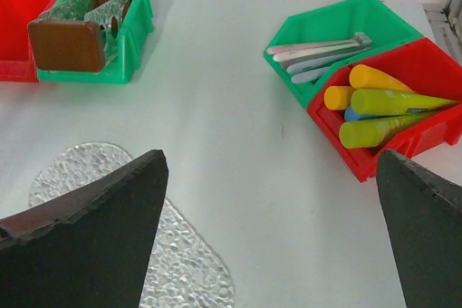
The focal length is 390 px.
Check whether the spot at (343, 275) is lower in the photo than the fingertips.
Yes

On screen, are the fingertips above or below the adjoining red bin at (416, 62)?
Below

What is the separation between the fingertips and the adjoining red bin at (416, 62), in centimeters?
About 41.0cm

